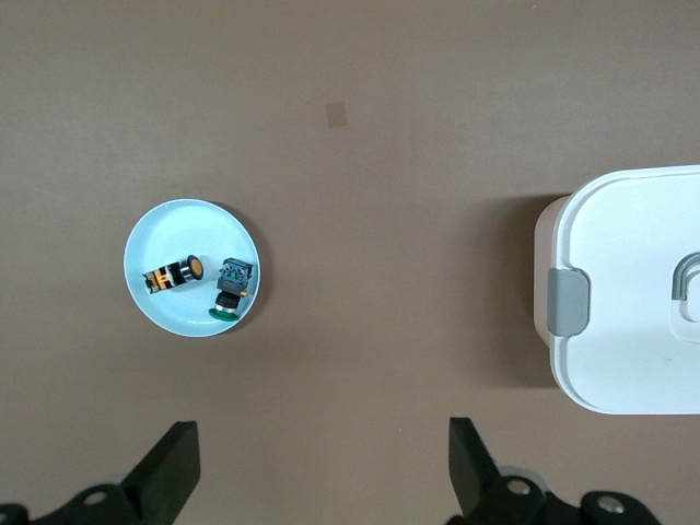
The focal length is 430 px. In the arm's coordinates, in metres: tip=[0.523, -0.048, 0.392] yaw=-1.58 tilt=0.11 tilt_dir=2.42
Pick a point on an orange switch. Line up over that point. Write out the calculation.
Orange switch: pixel (173, 275)
Where the gripper would land: (367, 262)
Gap right in the image ≈ -0.246 m
Gap up in the image ≈ -0.008 m
Image right, in the arm's axes = (cos(yaw), sin(yaw)) = (cos(-1.58), sin(-1.58)) = (-0.009, -1.000)
Image up, in the arm's axes = (-sin(yaw), cos(yaw)) = (1.000, -0.009)
Move = gap right · image right + gap up · image up = -0.246 · (-0.009, -1.000) + (-0.008) · (1.000, -0.009) = (-0.006, 0.246) m
Goal = tip + move = (0.523, -0.048) + (-0.006, 0.246) = (0.517, 0.198) m
Length of the move = √((-0.006)² + 0.246²) = 0.246 m
Already lined up (within 0.02 m)? 0.246 ≥ 0.02, so no
